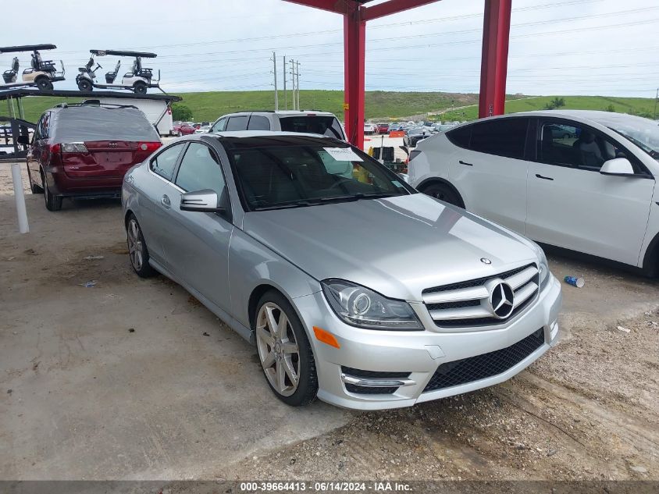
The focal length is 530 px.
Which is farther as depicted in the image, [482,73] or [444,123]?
[444,123]

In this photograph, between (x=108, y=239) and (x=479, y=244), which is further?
(x=108, y=239)

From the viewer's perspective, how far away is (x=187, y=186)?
4177 millimetres

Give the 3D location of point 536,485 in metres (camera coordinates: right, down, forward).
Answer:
(0.93, 1.08, 2.41)

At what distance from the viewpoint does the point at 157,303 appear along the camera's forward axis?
4.64 metres

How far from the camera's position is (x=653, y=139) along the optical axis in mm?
5197

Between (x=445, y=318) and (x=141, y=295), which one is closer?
(x=445, y=318)

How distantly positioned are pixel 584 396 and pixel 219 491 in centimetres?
217

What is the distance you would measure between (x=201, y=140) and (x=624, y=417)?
135 inches

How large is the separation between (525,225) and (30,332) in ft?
15.7

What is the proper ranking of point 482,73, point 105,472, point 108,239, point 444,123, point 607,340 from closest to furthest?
point 105,472 → point 607,340 → point 108,239 → point 482,73 → point 444,123

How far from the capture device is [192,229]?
3846 mm

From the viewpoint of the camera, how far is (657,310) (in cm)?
451

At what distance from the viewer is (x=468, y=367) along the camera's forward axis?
105 inches

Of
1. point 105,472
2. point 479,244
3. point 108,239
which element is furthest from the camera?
point 108,239

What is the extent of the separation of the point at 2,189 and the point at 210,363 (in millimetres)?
10717

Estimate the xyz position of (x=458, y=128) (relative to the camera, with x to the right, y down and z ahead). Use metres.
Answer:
(1.60, -1.47, 6.64)

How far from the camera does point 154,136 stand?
8987 mm

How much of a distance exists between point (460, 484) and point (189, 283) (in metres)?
2.46

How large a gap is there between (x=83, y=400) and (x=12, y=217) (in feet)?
22.0

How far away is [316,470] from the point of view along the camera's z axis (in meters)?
2.50

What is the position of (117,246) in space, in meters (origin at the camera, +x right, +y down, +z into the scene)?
(-2.64, -0.01, 6.66)

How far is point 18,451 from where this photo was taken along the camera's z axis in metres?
2.64
